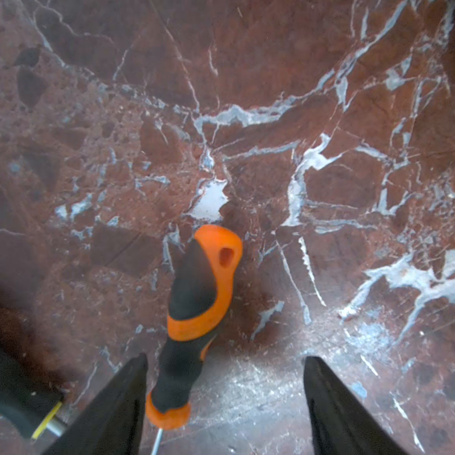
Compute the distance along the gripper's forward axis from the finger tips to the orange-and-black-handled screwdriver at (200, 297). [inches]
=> 0.5 inches
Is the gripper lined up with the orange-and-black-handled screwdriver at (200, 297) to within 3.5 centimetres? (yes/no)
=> yes
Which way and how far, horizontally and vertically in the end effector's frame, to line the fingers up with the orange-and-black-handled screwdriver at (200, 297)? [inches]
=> 0.3 inches left and 0.9 inches up
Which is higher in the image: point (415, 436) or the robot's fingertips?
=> the robot's fingertips
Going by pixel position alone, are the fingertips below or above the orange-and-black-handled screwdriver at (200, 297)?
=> below
